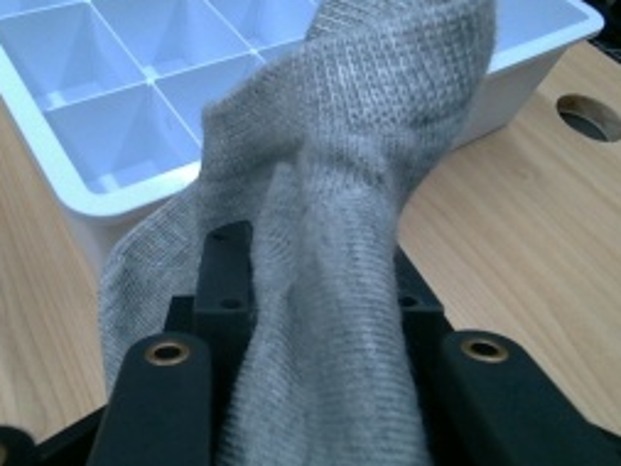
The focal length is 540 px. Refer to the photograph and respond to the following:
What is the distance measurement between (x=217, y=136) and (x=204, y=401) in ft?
0.170

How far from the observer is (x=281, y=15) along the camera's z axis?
33.4 centimetres

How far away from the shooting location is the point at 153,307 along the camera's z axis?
4.44 inches

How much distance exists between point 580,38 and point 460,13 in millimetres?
258

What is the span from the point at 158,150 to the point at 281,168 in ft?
0.627

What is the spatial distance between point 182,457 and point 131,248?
0.228 feet

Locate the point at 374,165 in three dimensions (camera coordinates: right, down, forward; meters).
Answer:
(0.009, -0.010, 0.081)

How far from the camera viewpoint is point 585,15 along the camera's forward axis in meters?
0.308

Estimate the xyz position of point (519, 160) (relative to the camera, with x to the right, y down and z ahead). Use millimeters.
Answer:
(130, -46, 351)

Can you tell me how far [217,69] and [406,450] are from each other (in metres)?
0.230

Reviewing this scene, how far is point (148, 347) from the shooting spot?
6.9 cm

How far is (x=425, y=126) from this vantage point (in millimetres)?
83

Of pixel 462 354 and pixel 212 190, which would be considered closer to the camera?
pixel 462 354

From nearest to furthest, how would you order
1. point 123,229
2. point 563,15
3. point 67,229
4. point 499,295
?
1. point 123,229
2. point 67,229
3. point 499,295
4. point 563,15

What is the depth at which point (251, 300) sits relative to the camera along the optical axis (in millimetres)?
82

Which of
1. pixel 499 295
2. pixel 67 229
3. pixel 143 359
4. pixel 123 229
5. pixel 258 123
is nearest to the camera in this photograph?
pixel 143 359

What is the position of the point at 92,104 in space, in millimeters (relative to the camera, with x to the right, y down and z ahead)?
(-97, -57, 228)

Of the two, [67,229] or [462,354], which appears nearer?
[462,354]

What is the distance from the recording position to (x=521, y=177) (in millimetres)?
341

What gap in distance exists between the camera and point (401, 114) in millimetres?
82

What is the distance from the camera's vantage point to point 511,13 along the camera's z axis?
0.336m

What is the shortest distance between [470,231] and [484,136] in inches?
3.25

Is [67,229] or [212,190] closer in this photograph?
[212,190]
